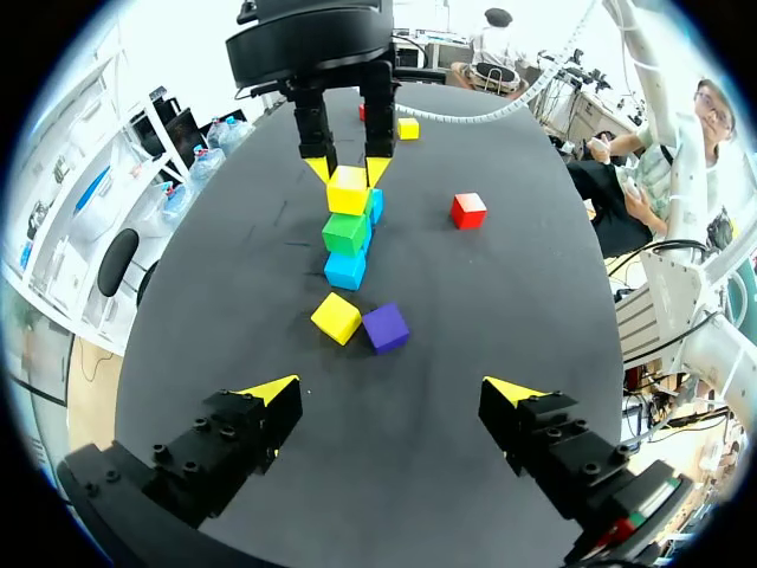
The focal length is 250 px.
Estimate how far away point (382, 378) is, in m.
0.209
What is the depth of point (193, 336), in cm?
22.3
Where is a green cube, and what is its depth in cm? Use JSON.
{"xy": [345, 231], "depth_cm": 20.6}
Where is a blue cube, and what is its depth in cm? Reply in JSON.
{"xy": [345, 271], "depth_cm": 22.3}
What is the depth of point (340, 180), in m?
0.186
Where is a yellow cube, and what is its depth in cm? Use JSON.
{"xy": [337, 318], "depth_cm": 20.3}
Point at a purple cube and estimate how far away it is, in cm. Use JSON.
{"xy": [387, 330], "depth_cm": 19.8}
